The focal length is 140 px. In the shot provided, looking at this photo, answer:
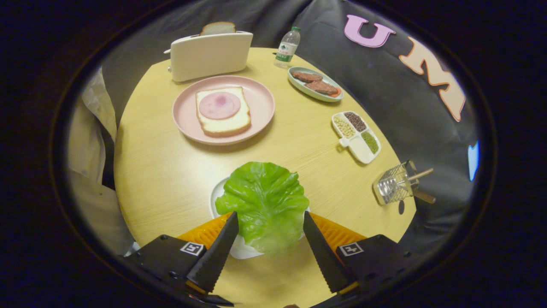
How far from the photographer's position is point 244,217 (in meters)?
0.154

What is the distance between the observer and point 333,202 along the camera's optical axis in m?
0.227

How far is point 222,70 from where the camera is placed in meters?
0.282

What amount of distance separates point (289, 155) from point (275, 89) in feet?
0.717

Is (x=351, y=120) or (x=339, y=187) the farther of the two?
(x=351, y=120)

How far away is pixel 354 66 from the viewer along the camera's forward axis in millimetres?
418

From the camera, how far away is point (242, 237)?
5.91 inches

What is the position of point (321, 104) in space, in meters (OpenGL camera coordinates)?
(0.124, 0.175, -0.346)

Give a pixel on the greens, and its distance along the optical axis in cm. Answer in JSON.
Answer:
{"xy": [264, 201], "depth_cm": 16.0}

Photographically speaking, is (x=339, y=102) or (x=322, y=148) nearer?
(x=322, y=148)

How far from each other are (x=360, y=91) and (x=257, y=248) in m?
0.702

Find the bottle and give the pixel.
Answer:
(288,48)

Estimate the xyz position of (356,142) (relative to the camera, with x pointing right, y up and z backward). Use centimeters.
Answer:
(19.2, 4.8, -29.8)

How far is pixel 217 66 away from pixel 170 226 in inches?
16.01

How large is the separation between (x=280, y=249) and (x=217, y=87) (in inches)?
14.20

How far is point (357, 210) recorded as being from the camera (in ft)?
0.763

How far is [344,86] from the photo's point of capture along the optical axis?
1.738 feet

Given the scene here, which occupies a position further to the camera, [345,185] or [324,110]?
[324,110]

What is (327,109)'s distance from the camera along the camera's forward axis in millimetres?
343
